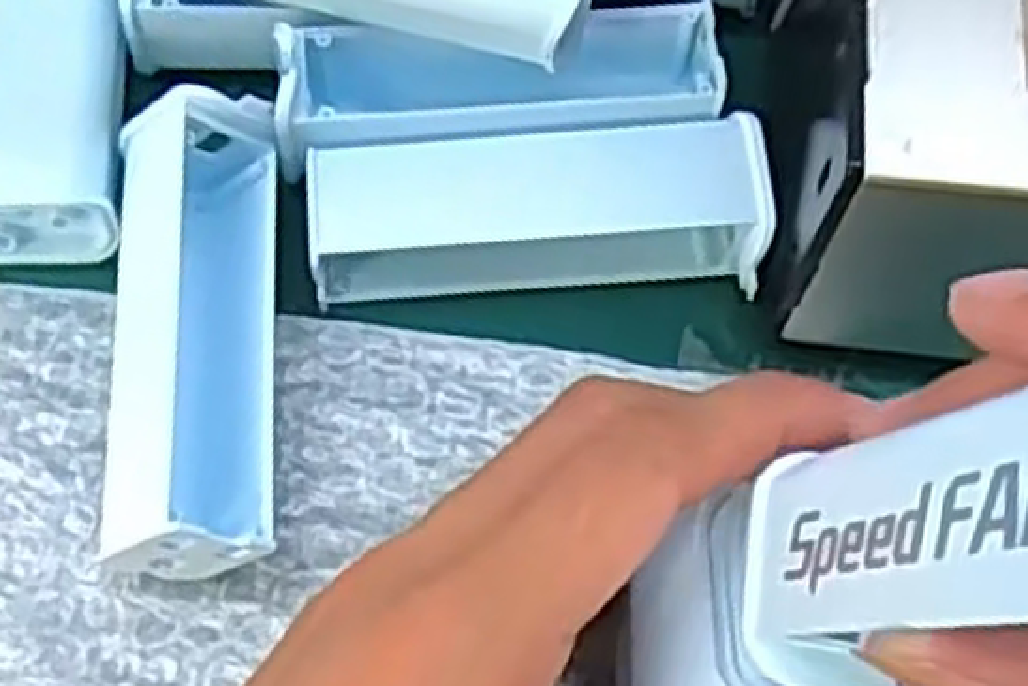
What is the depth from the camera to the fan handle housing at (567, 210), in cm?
32.3
